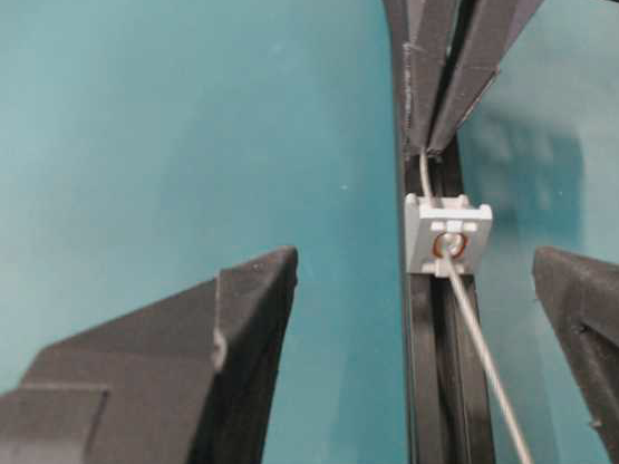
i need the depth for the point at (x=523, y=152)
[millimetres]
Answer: approximately 293 millimetres
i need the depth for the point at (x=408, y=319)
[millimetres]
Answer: approximately 204 millimetres
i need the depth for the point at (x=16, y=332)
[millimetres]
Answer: approximately 243 millimetres
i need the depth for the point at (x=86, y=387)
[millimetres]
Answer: approximately 73 millimetres
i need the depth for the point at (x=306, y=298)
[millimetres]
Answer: approximately 250 millimetres
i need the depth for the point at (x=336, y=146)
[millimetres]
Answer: approximately 295 millimetres
